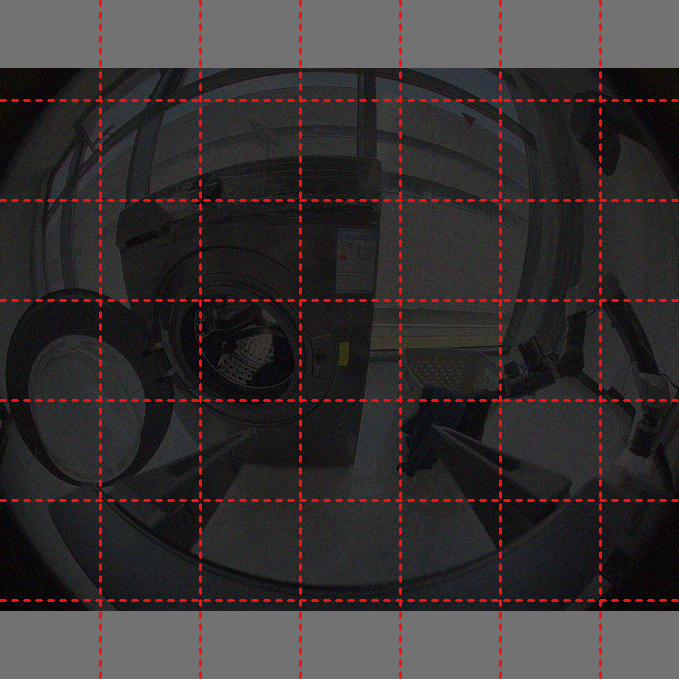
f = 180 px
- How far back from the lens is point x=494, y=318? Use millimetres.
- Around 1283 mm.
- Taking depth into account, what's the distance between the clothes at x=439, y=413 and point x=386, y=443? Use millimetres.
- Estimated: 339 mm.
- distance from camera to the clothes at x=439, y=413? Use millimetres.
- That's 428 mm.
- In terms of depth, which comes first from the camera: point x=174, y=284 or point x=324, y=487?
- Point x=174, y=284 is nearer the lens.
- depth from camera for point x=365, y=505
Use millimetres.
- Point x=365, y=505 sits about 450 mm away.
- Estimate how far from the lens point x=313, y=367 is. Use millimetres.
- Roughly 388 mm.
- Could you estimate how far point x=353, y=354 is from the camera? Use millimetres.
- 369 mm, roughly.
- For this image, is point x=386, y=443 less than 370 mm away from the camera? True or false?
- false
